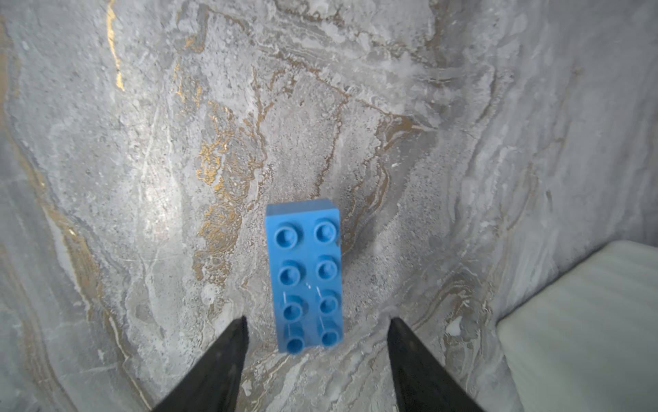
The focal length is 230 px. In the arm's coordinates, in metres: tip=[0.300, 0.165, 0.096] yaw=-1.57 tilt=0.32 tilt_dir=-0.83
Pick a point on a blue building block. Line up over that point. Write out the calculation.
Blue building block: pixel (306, 275)
Going straight down, the gripper lands at: (315, 316)
Offset right in the image: about -0.004 m
Offset up in the image: about 0.018 m
Image right, in the arm's axes = (cos(yaw), sin(yaw)) = (cos(-1.57), sin(-1.57)) = (0.001, -1.000)
Image up, in the arm's axes = (-sin(yaw), cos(yaw)) = (1.000, 0.001)
Move = offset right * image right + offset up * image up = -0.004 * (0.001, -1.000) + 0.018 * (1.000, 0.001) = (0.018, 0.004) m
Target = tip + move = (0.300, 0.165) + (0.018, 0.004) = (0.318, 0.169) m
Distance to move = sqrt(0.018^2 + 0.004^2) = 0.018 m
Lined up before moving (within 0.02 m)? 0.018 < 0.02, so yes
